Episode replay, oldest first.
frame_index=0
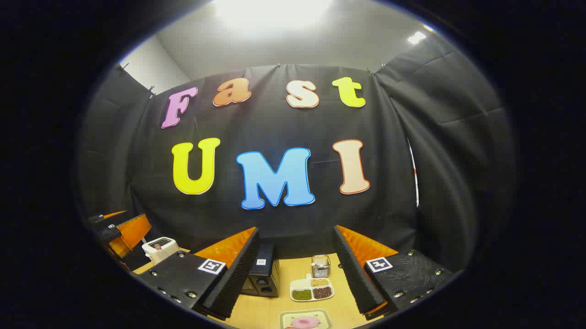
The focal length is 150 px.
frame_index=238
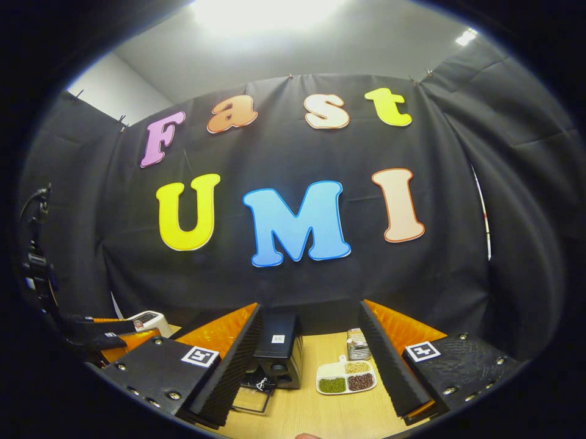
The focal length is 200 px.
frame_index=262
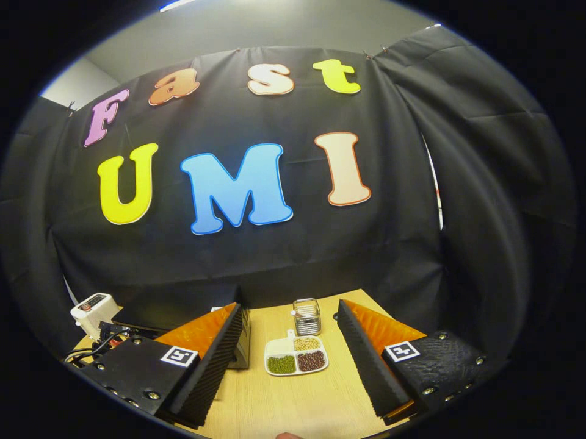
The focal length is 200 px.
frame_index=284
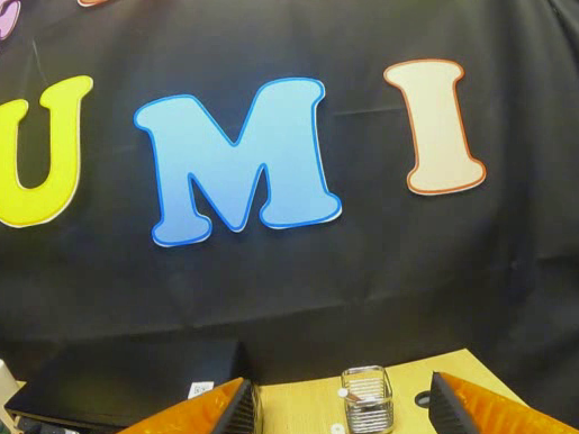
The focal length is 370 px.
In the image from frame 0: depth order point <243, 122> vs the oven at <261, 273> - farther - Point <243, 122>
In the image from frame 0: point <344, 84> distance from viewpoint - 724mm
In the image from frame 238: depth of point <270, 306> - 635mm
